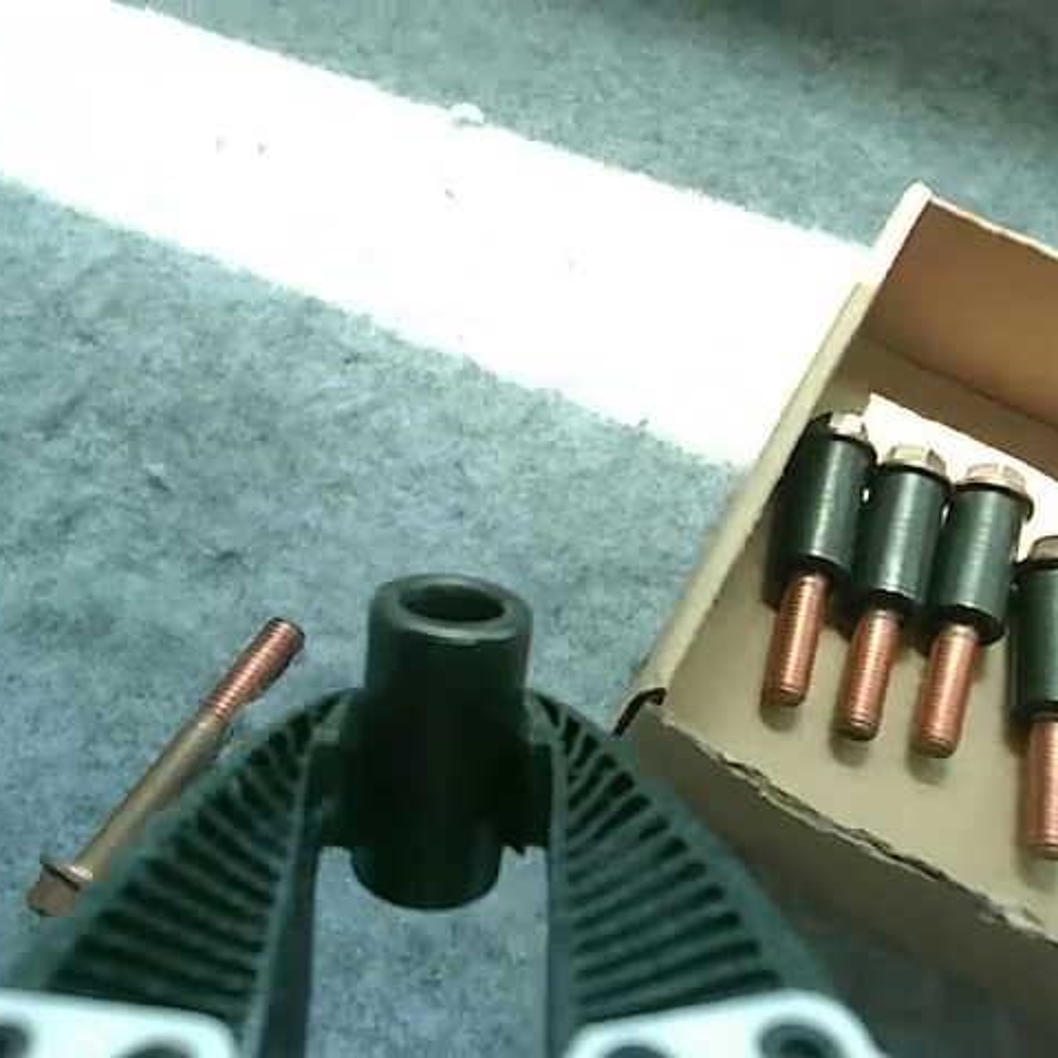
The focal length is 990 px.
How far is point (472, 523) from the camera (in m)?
0.245
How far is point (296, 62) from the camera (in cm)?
32.1
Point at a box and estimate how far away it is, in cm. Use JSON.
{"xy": [992, 289], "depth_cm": 25.1}
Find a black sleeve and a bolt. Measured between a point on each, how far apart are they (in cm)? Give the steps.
Black sleeve: pixel (444, 730), depth ≈ 10.9 cm
Bolt: pixel (170, 763), depth ≈ 20.2 cm
Gap across the image ≈ 6.5 cm
Depth gap = 20.2 - 10.9 = 9.3 cm
Straight-line distance = √(gap across the image² + depth gap²) = √(6.5² + 9.3²) = 11.3 cm
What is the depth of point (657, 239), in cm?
29.8
